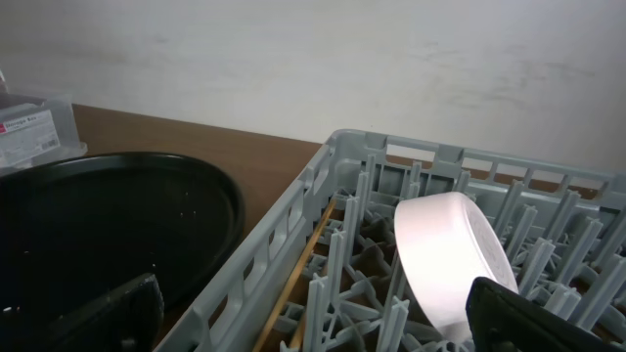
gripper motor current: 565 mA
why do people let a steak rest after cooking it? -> resting helps the meat hold on to its juices when you cut it.
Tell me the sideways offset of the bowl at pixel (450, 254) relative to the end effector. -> 9.2 cm to the right.
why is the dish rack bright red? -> it's actually grey, not red.
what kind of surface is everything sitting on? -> a brown tabletop
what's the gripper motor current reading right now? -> the gripper motor current is 565 mA.
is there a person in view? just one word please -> no
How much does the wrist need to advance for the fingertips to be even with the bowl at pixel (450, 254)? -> 9.7 cm.
